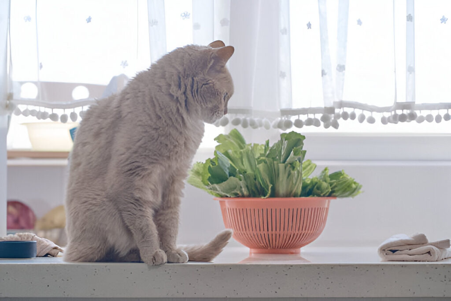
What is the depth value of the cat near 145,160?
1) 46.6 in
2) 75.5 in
1)

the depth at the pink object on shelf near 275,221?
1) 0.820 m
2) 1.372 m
2)

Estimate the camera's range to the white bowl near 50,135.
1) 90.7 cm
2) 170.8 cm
2)

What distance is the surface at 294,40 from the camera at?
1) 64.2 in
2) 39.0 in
1)

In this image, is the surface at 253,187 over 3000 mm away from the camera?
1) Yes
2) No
2)

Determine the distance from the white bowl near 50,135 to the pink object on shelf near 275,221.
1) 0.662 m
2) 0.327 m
1)

